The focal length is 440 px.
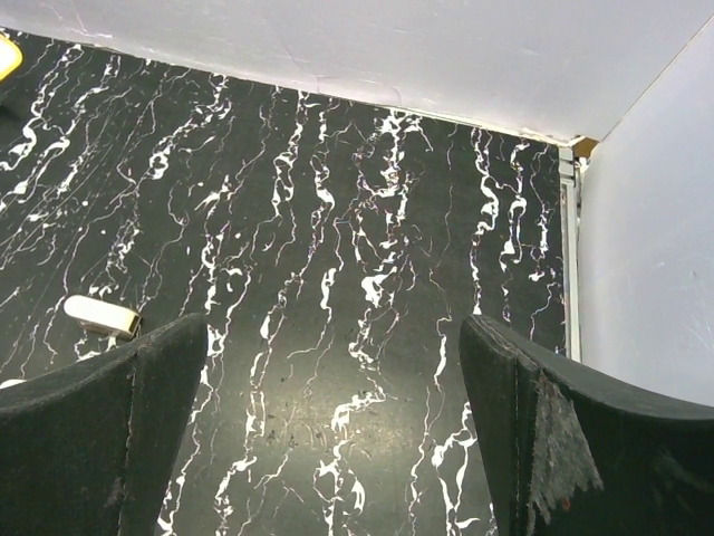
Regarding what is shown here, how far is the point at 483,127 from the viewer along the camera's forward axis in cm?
64.9

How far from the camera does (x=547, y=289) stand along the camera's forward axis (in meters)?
0.54

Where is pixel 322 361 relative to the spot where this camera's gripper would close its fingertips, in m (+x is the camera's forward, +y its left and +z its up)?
(0.326, 0.030, -0.079)

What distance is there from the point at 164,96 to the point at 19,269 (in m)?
0.29

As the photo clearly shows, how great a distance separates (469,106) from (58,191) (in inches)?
21.98

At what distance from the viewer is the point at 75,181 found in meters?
0.54

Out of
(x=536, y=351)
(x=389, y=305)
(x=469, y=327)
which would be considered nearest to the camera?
(x=536, y=351)

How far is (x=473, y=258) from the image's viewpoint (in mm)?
551

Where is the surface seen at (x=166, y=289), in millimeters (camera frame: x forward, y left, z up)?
(490, 214, -20)

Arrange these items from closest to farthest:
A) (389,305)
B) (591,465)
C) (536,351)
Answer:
(591,465) → (536,351) → (389,305)

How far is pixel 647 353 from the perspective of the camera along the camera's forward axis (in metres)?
0.44

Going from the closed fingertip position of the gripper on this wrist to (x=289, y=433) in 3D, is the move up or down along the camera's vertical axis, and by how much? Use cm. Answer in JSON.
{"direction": "down", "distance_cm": 14.5}

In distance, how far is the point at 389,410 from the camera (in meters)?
0.46

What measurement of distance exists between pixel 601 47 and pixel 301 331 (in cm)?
49.4

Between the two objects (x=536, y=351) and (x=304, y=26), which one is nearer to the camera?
(x=536, y=351)

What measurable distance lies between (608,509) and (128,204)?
573mm

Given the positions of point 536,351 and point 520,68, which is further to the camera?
point 520,68

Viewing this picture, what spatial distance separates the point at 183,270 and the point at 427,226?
0.30m

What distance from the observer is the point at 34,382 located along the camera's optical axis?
0.281 feet

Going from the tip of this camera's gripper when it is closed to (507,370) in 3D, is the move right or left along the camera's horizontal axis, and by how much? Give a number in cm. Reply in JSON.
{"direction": "right", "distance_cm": 4.4}

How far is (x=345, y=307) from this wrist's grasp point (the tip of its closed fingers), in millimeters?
356

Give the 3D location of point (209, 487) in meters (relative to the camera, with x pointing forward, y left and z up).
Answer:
(0.411, 0.140, -0.203)

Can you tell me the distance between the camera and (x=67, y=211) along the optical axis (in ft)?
1.70

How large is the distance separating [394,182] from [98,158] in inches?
15.05

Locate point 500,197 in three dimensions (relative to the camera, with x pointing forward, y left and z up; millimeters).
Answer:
(597, -194, 102)

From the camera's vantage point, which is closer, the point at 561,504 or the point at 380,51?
the point at 561,504

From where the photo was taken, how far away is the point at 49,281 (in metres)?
0.48
